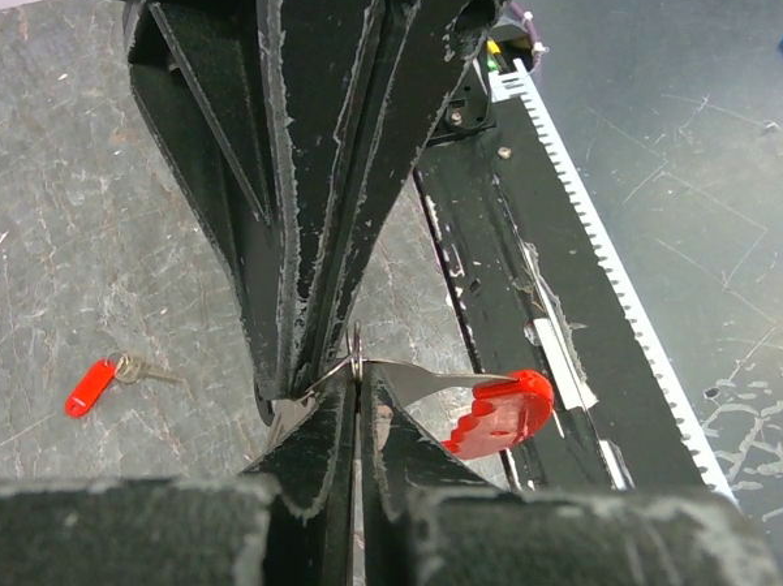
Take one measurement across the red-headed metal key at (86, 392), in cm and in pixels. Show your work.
True span ≈ 4.9 cm
Edge pixels: (69, 416), (111, 361)
Span in pixels = √((111 − 69)² + (416 − 361)²) = 69 px
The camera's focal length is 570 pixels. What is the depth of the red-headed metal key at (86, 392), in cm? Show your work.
Depth = focal length × true span / span in pixels = 570 × 4.9 / 69 = 40.5 cm
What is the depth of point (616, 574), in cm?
3.1
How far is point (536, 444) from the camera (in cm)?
37.6
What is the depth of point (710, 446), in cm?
36.1
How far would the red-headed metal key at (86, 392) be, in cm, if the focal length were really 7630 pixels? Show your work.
Depth = focal length × true span / span in pixels = 7630 × 4.9 / 69 = 541.8 cm
